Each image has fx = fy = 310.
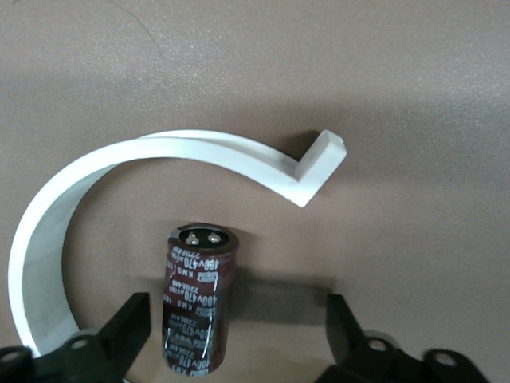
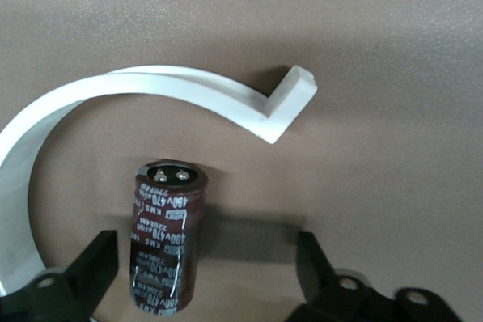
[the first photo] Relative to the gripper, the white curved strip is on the left.
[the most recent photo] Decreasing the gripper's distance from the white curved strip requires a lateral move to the left.
